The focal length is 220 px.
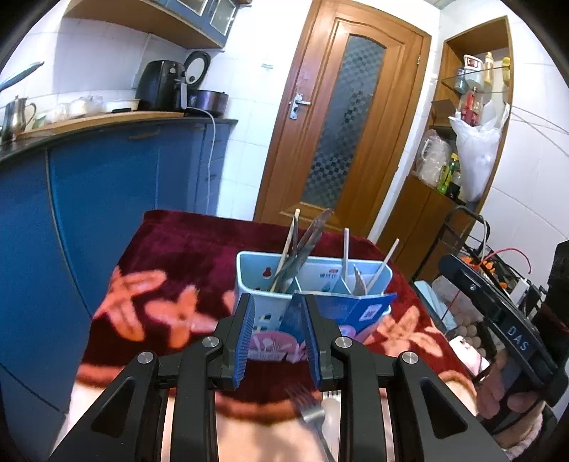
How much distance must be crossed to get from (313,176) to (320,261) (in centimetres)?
126.7

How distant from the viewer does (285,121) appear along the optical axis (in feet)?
4.070

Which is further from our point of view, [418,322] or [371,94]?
[371,94]

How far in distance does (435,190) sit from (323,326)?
3.796 feet

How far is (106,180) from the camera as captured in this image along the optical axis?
18.40 inches

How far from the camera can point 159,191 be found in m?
0.785

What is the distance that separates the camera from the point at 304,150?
1322mm

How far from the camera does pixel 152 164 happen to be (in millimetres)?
673

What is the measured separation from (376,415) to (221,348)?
2.24 inches

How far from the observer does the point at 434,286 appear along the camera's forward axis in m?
0.562

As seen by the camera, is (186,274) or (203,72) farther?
(203,72)

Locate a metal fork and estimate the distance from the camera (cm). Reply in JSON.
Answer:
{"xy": [309, 409], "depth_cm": 17.3}

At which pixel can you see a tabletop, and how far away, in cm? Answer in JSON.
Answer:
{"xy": [171, 256], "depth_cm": 33.4}

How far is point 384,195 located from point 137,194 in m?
1.450

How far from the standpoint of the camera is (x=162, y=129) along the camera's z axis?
0.643 metres

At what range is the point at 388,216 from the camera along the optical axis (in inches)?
53.37

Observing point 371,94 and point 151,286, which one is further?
point 371,94

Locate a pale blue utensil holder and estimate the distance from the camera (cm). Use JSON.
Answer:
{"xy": [256, 281], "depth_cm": 24.1}

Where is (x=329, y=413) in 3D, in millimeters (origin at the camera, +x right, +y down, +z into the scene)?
(52, 179, 176)

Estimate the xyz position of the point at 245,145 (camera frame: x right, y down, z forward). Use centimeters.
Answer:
(-23.0, -65.9, 137.4)

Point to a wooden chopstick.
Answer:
(288, 242)
